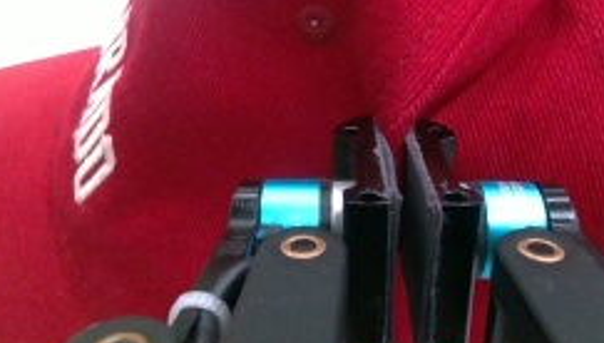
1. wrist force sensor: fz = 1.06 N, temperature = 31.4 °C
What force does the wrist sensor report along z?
1.06 N
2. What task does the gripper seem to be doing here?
It seems to be gripping or about to grip a piece of red fabric, probably a cap.
3. Distance of pixel x=195, y=115 from camera < 6 centimeters? True or false?
false
4. Which has the lower depth value, pixel x=500, y=272 or pixel x=155, y=142?
pixel x=500, y=272
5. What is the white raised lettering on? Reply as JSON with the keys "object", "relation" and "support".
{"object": "white raised lettering", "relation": "on", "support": "red fabric"}
6. Could you work out the distance between pixel x=132, y=113 and the red fabric baseball cap at pixel x=331, y=75? (Unit: cm)
4.4 centimeters
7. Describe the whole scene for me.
Red ribbed fabric, which looks like part of a cap, fills most of the view, with white raised lettering on the left and a small round eyelet near the top. In front of it are two black gripper jaws with grey pads on their facing sides and shiny turquoise parts beside them. A bright white patch shows in the top left corner.
